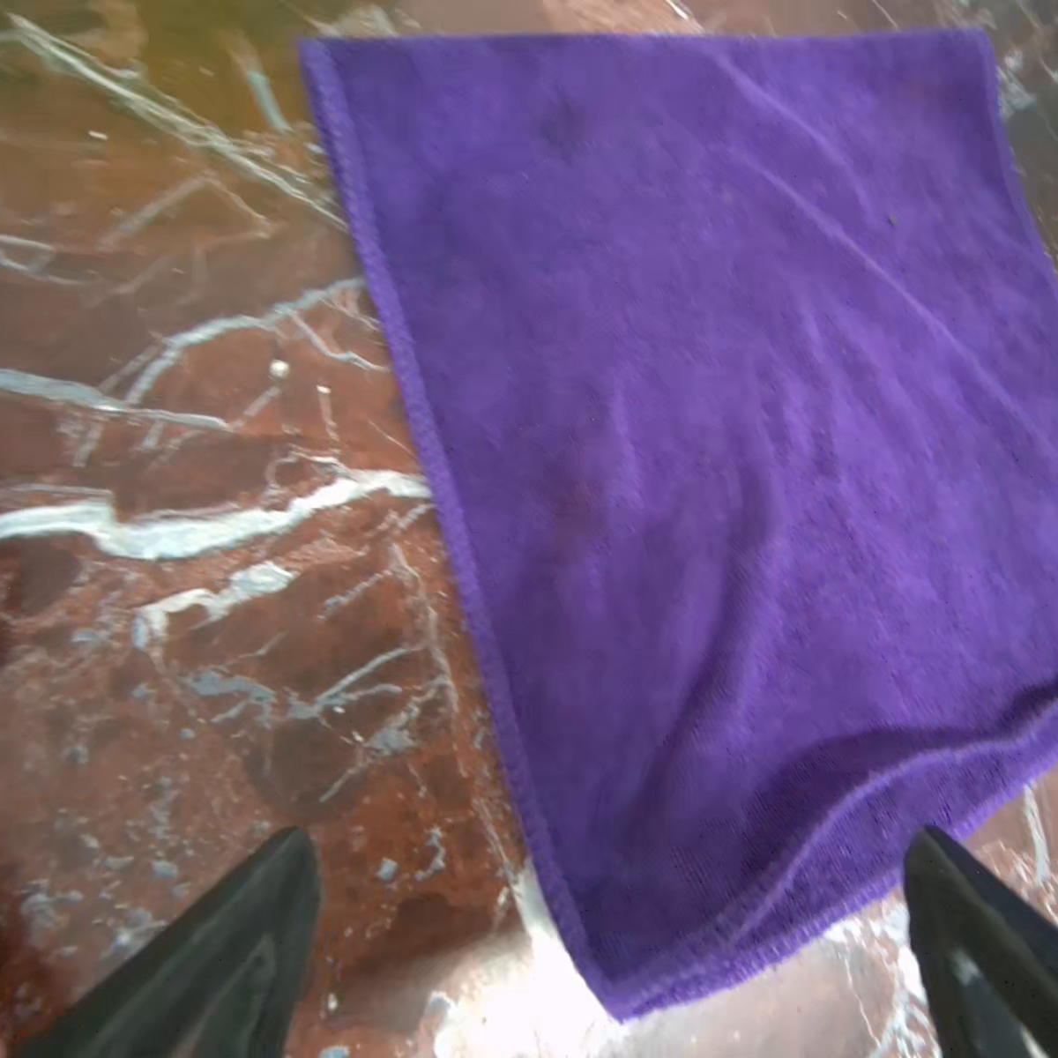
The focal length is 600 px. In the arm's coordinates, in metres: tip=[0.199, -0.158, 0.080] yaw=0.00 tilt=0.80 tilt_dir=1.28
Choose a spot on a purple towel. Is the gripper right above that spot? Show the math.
Purple towel: at (828, 570)
Going straight down, the gripper lands at: (529, 807)
Error right in the image ≈ 0.100 m
Error up in the image ≈ 0.066 m
Image right, in the arm's axes = (cos(yaw), sin(yaw)) = (cos(0.00), sin(0.00)) = (1.000, 0.000)
Image up, in the arm's axes = (-sin(yaw), cos(yaw)) = (0.000, 1.000)
Move = error right × image right + error up × image up = 0.100 × (1.000, 0.000) + 0.066 × (0.000, 1.000) = (0.100, 0.066) m
New position = tip + move = (0.199, -0.158) + (0.100, 0.066) = (0.299, -0.092) m
Distance to move = √(0.100² + 0.066²) = 0.120 m
Lined up (within 0.02 m)? 0.120 ≥ 0.02, so no
